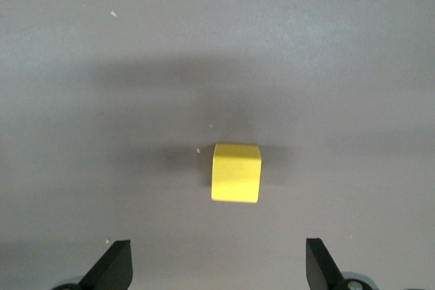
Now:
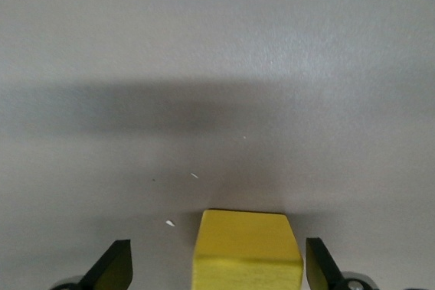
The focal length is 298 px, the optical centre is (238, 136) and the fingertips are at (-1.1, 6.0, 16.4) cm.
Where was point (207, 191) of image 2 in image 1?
[217, 131]
